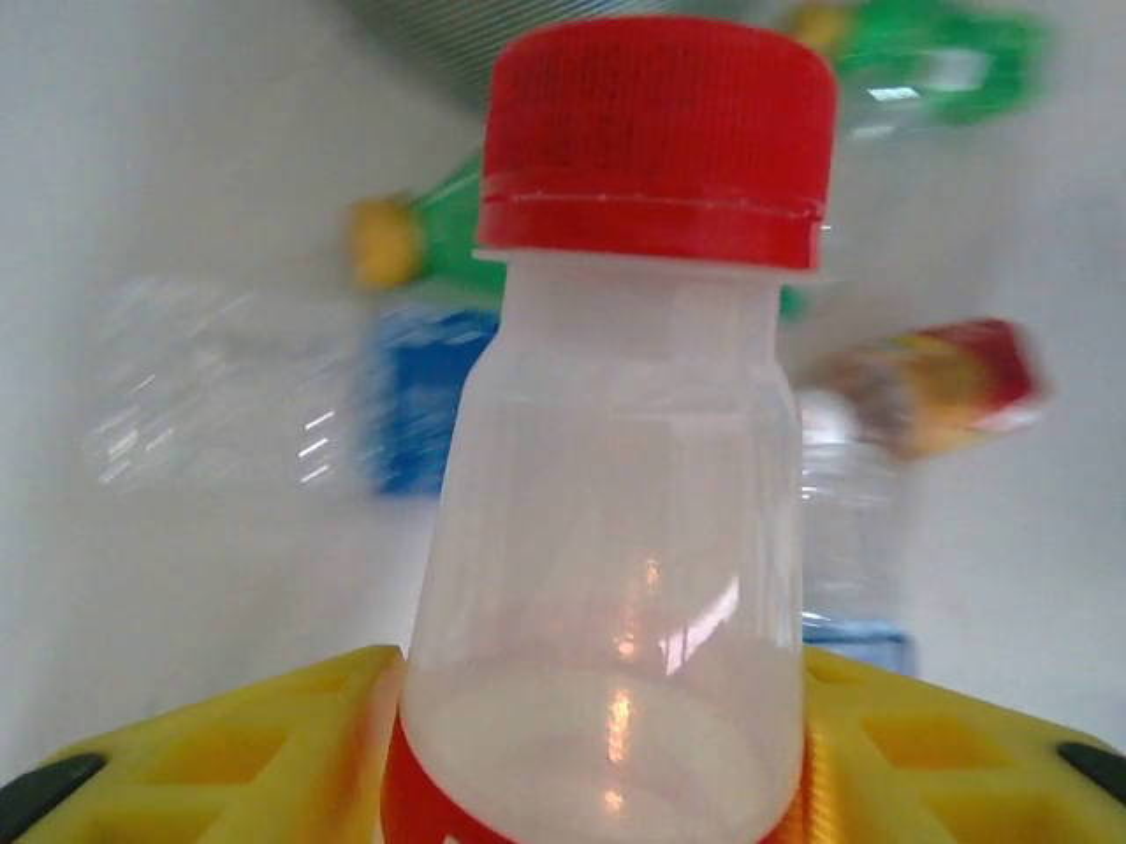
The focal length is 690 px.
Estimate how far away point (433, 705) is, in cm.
7.1
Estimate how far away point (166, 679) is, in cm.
21.3
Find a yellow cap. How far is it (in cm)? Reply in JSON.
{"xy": [384, 232], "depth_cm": 22.3}
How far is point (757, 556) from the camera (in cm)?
6.9
